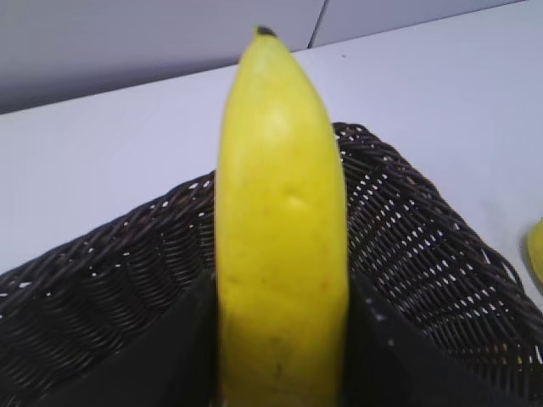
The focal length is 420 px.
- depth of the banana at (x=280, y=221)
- 0.088 m from the camera.
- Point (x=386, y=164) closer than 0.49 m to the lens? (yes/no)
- Yes
